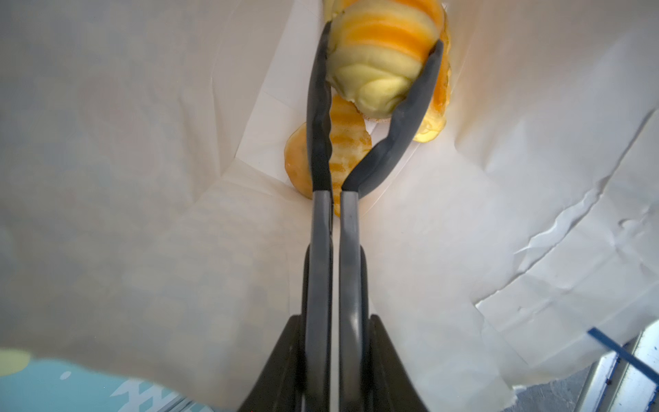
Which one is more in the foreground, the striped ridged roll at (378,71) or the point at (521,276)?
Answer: The striped ridged roll at (378,71) is closest.
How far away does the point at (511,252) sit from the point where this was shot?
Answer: The camera is 14.2 centimeters from the point at (511,252).
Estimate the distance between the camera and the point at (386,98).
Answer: Its depth is about 10.9 centimeters.
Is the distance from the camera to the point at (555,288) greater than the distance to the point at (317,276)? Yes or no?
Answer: Yes
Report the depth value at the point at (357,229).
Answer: That's 8.6 centimeters.
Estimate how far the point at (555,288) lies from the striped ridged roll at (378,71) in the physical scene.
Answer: It comes to 14.3 centimeters.
